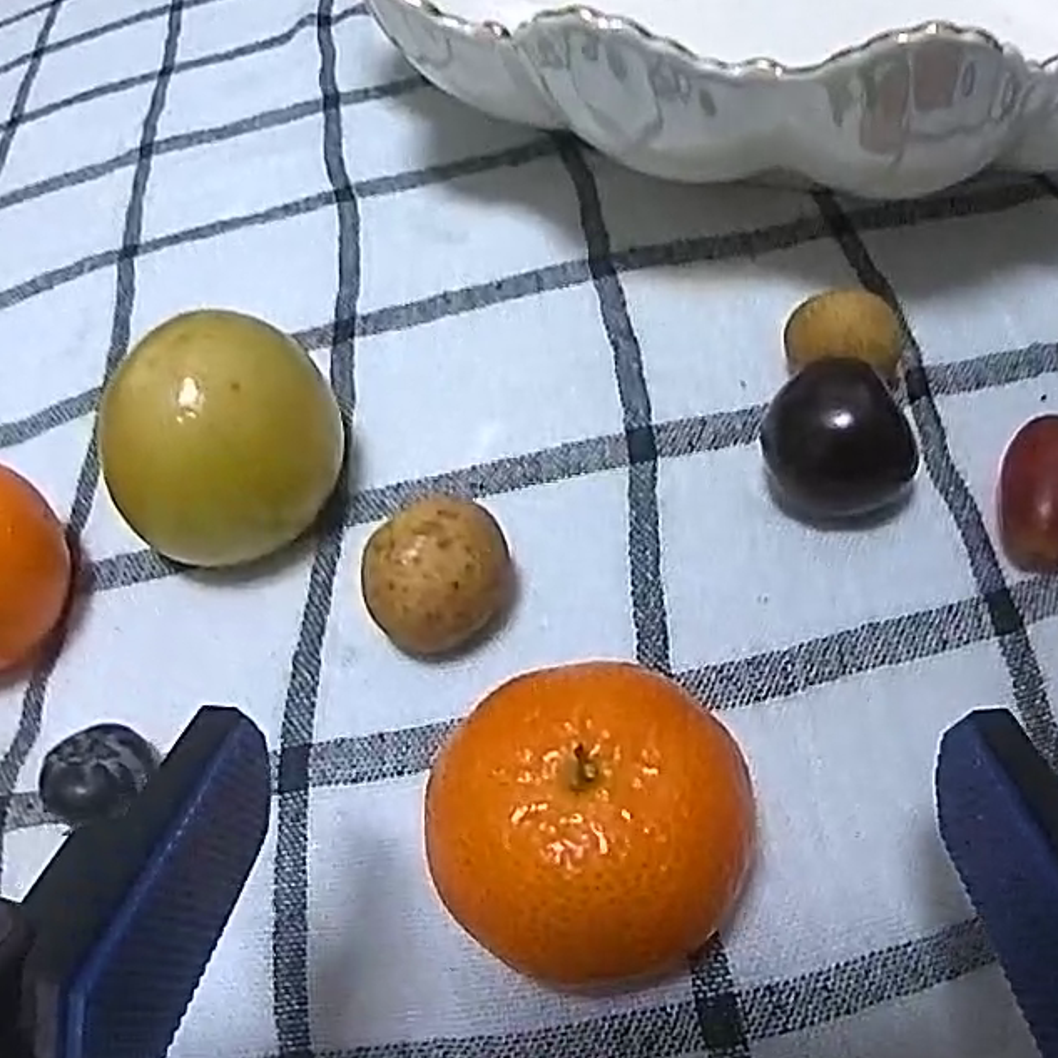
Input: In this wrist-camera shot, is the green fruit located at column 216, row 417 to the right or the left of the large orange mandarin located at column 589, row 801?
Output: left
Input: In the image, is the large orange mandarin up or down from the green fruit located at column 216, row 417?
Output: down
Input: I'm curious, is the large orange mandarin narrower than 5.6 centimeters? (yes/no)
Output: Yes.
